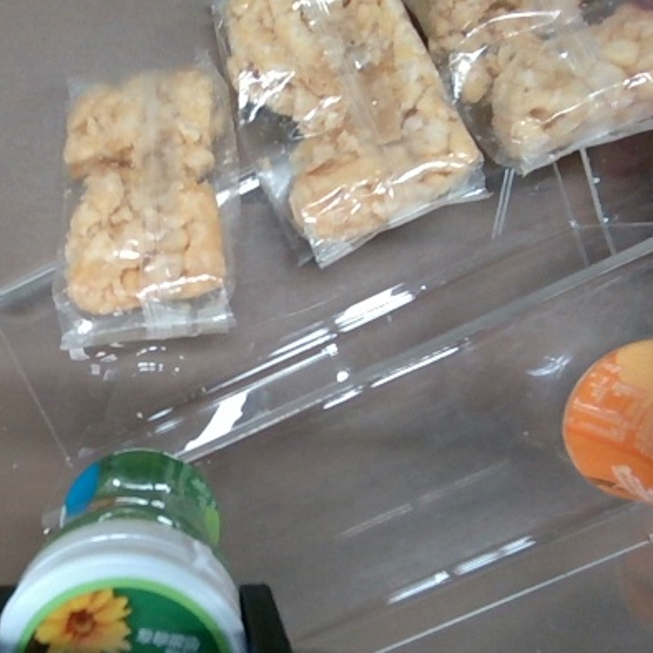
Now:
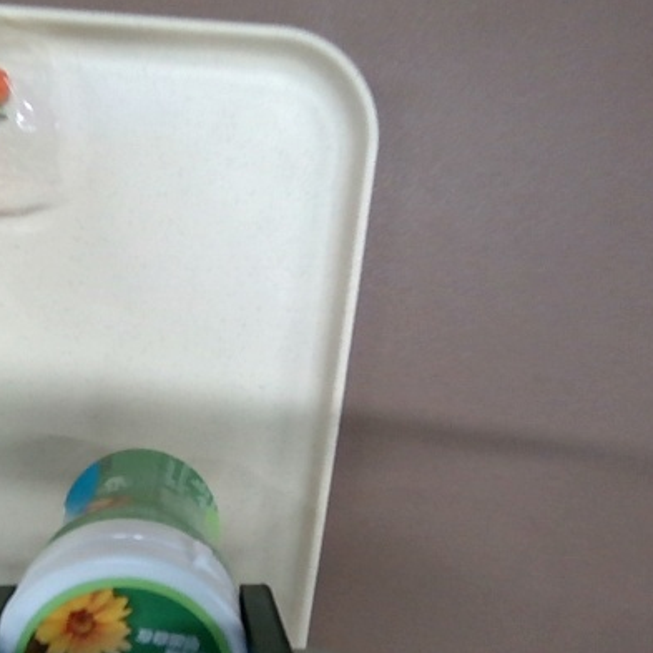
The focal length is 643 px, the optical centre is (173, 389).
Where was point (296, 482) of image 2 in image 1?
out of view
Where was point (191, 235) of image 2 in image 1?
out of view
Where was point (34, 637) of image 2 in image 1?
moved
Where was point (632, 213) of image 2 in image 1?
out of view
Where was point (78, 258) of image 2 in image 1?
out of view
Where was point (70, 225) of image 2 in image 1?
out of view
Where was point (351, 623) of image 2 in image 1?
out of view
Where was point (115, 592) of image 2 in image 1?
moved
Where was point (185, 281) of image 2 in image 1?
out of view
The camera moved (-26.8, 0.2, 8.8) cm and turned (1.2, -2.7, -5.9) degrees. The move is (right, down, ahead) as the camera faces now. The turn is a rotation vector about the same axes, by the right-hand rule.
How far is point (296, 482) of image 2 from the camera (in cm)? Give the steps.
In image 1: out of view, so can't triangulate
Depth ≈ 22.8 cm
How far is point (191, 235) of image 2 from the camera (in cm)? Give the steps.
In image 1: out of view, so can't triangulate
Depth ≈ 22.1 cm
